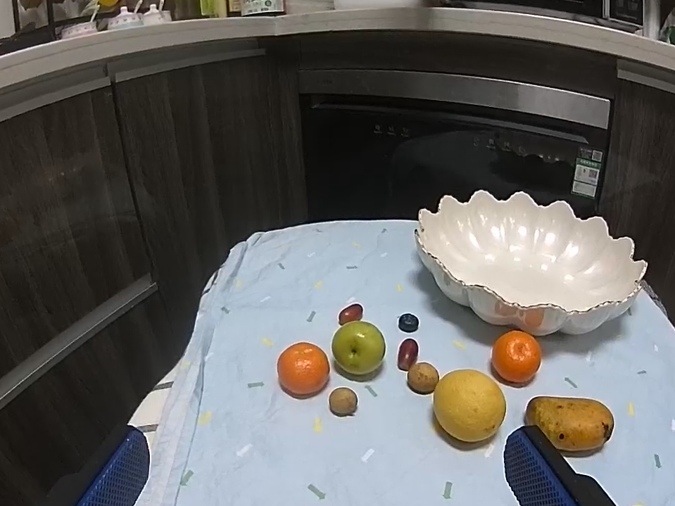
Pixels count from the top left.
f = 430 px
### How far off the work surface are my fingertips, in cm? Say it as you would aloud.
Seventeen centimetres.

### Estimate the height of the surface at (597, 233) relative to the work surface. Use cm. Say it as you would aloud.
Six centimetres.

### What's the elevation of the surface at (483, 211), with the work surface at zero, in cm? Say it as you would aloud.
Five centimetres.

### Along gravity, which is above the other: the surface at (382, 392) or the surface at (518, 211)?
The surface at (518, 211).

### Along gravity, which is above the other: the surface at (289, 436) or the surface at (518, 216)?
The surface at (518, 216).

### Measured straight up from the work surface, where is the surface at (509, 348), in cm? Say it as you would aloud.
Three centimetres.

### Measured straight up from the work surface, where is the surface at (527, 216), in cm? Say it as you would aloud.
Five centimetres.

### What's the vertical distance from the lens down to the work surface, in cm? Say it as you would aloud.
Twenty-seven centimetres.

